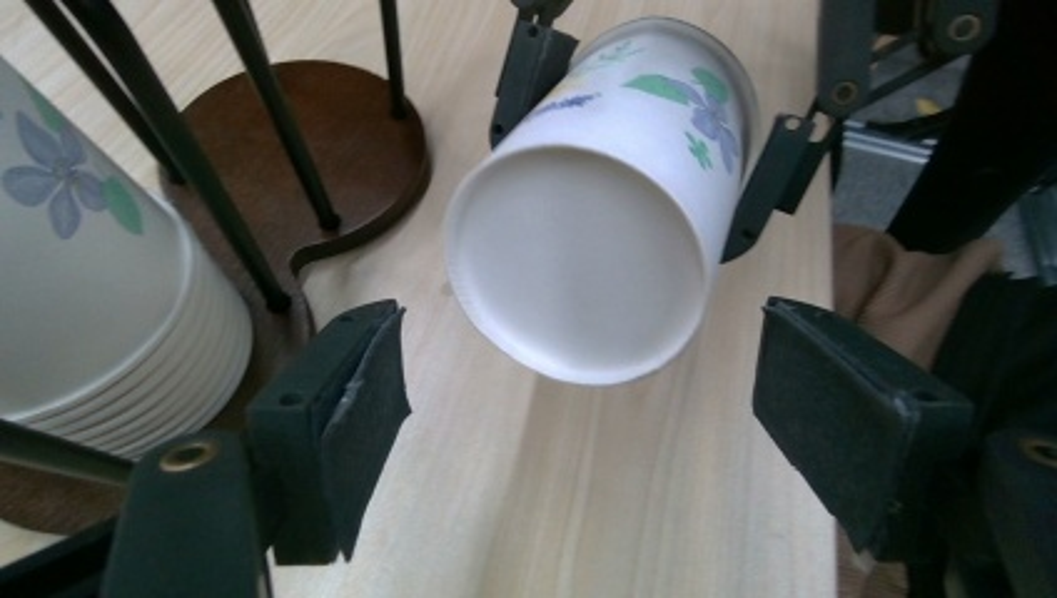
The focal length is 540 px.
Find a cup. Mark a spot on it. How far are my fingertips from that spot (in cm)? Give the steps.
Where the fingertips would meet: at (575, 335), depth ~ 11.4 cm
Cup: at (592, 208), depth ~ 9.8 cm
Forward = object depth - fingertip depth = 9.8 - 11.4 = -1.6 cm
Right of the fingertips ~ 0.2 cm
Down from the fingertips ~ -2.4 cm
Distance = sqrt(forward**2 + right**2 + down**2) = sqrt((-1.6)**2 + 0.2**2 + (-2.4)**2) = 2.9 cm
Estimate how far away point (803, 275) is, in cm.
22.5
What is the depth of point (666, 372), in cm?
19.9
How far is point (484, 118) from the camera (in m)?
0.257
